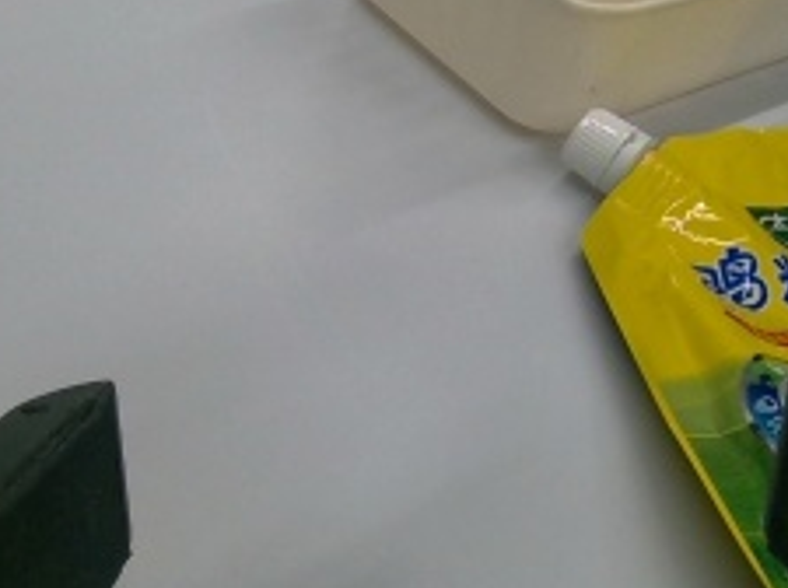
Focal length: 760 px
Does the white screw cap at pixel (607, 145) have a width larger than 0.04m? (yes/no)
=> no
